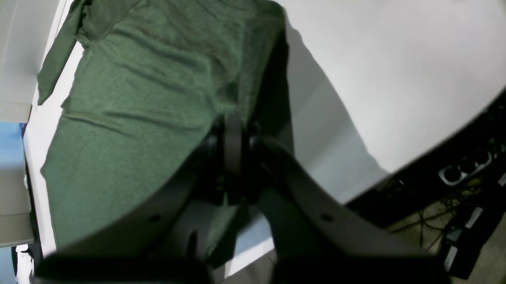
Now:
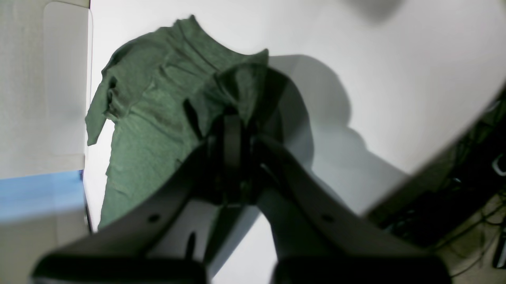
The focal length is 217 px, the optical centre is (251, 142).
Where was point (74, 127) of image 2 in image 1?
[27, 71]
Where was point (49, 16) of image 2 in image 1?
out of view
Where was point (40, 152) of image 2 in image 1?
out of view
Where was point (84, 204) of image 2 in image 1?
[24, 163]
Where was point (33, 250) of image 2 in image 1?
out of view
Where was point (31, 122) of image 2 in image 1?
out of view
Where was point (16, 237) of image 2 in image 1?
out of view
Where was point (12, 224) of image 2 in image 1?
out of view
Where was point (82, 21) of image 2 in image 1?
out of view
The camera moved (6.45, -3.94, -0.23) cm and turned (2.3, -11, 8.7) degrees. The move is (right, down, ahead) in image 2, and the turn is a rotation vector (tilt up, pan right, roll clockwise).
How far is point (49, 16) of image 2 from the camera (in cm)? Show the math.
In image 1: out of view, so can't triangulate
Depth by eye ~ 56.5 cm
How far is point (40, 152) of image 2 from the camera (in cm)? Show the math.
In image 1: out of view, so can't triangulate
Depth by eye ~ 72.9 cm
